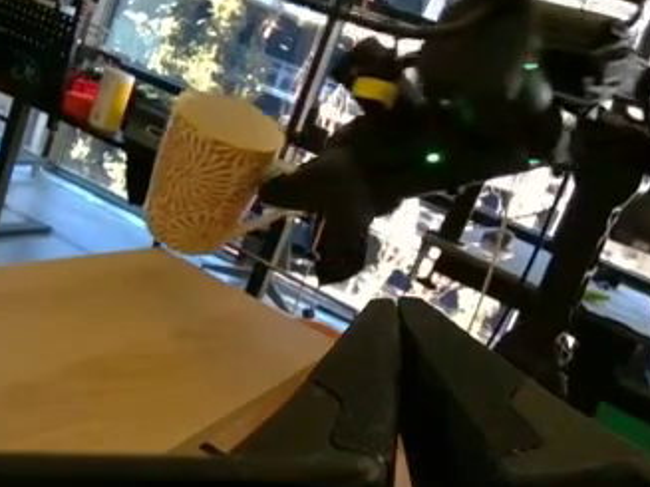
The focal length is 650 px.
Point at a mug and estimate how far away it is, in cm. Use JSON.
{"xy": [221, 140], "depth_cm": 44.1}
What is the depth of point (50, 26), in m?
2.373
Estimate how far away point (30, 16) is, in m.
2.398
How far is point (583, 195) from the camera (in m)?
0.656
